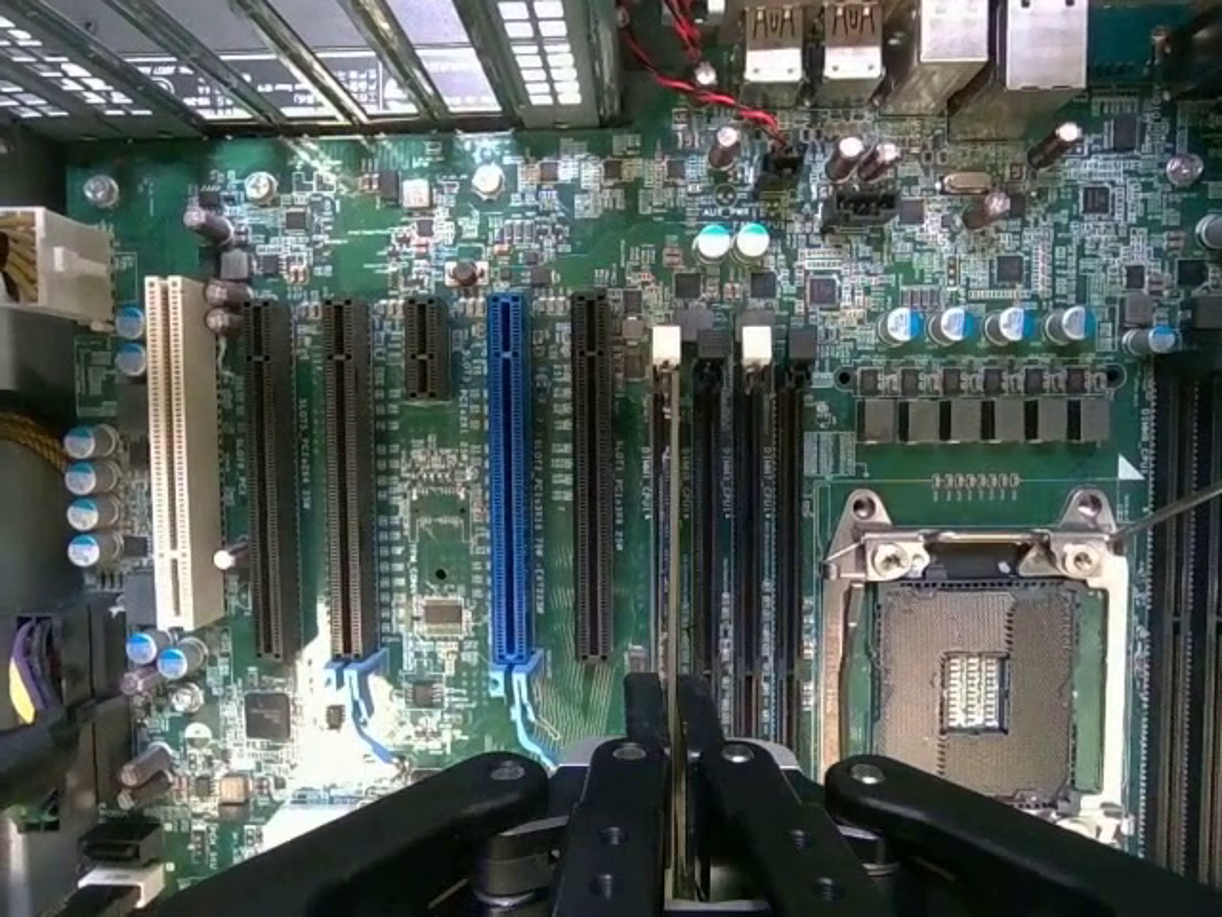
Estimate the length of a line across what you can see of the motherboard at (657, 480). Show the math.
Physical size ~ 26.3 cm
Endpoints: (120, 501), (1154, 462)
Size in the image = sqrt((1154 - 120)**2 + (501 - 462)**2) = 1035 px
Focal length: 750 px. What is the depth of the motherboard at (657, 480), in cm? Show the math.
Distance = focal length * physical size / size in the image = 750 * 26.3 / 1035 = 19.1 cm
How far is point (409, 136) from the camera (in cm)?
18.8
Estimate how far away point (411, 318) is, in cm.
18.2
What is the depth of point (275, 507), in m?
0.18
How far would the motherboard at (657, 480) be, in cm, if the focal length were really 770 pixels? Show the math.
Distance = focal length * physical size / size in the image = 770 * 26.3 / 1035 = 19.6 cm
